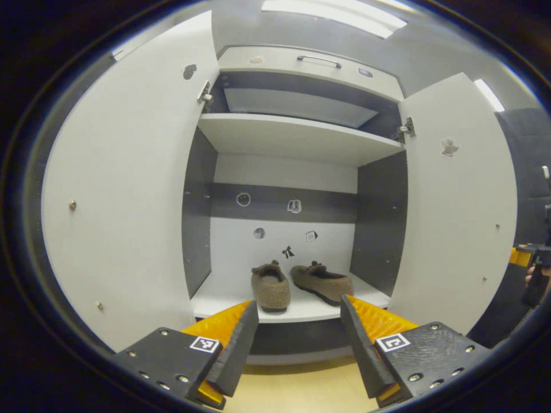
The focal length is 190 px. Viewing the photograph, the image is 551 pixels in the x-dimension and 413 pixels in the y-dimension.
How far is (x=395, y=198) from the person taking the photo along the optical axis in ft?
1.302

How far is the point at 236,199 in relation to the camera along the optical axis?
57.1 centimetres

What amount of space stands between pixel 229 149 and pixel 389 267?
593 millimetres

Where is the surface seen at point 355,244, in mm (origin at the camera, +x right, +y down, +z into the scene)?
(280, 151, 589)

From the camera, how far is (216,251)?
0.563m

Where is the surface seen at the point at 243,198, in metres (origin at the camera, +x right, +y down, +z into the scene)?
(-0.101, -0.030, 0.573)

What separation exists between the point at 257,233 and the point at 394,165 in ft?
1.535

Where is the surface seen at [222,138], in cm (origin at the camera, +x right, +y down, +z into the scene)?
(-13.7, -19.4, 42.3)

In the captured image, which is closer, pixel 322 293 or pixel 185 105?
pixel 185 105

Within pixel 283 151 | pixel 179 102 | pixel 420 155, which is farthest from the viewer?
pixel 283 151

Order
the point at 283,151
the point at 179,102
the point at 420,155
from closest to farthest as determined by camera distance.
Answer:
the point at 179,102
the point at 420,155
the point at 283,151

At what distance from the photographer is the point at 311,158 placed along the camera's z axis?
56.2 cm

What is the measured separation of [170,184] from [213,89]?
27.1 centimetres

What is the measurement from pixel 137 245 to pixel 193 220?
23.0 centimetres

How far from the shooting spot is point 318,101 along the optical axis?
443mm

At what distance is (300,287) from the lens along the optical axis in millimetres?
473

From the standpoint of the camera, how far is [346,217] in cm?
61.8

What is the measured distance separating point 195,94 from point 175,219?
0.841 feet

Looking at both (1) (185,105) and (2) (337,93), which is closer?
(1) (185,105)

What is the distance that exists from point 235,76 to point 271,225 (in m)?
0.508

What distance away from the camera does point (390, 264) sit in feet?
1.289

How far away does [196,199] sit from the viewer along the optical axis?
41.8 centimetres

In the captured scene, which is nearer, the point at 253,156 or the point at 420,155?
the point at 420,155
